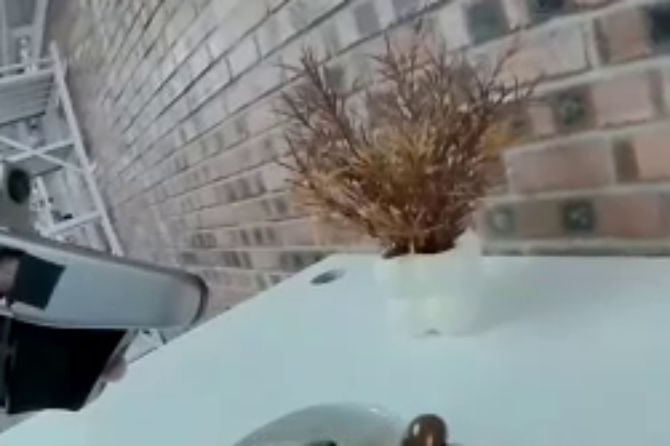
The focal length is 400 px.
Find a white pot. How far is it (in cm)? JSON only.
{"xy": [433, 292], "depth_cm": 34.7}
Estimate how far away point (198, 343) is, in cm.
50.5
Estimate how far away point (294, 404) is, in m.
0.33
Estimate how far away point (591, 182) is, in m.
0.41
